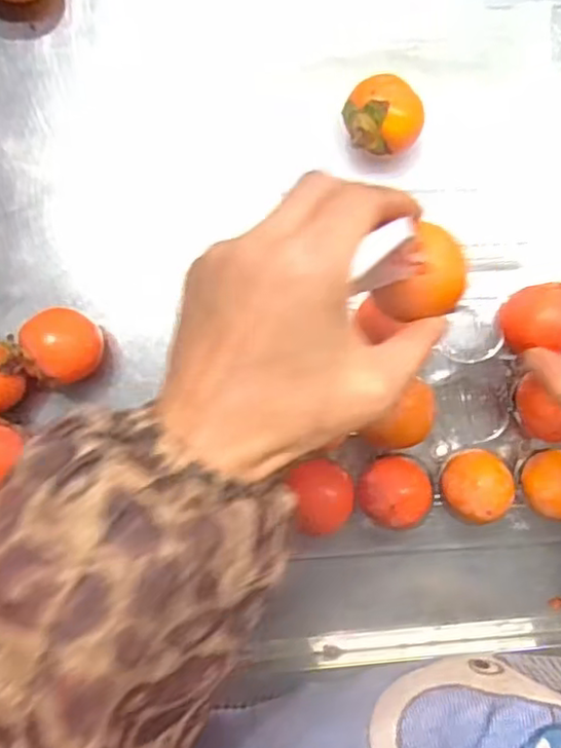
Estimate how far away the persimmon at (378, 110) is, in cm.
39.3
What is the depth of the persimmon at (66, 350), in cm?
38.8
